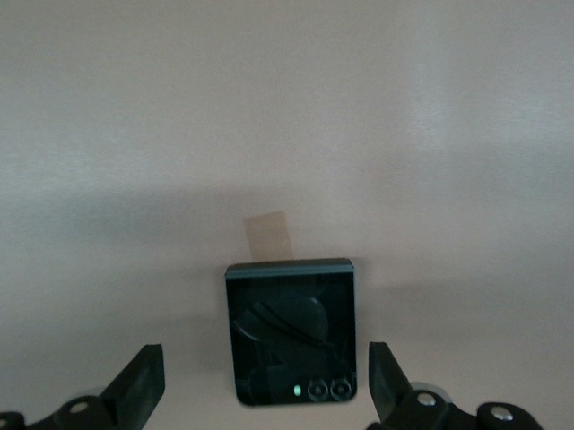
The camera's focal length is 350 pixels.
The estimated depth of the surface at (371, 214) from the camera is 20.0 cm.
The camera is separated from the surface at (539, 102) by 19.2 cm.
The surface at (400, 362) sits 21.3 cm from the camera.
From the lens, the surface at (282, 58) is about 18.8 cm away.
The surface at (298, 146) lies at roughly 19.5 cm from the camera.
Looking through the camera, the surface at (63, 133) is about 19.4 cm away.
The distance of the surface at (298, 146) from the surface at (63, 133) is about 13.2 cm.
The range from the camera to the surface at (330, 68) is 18.9 cm.
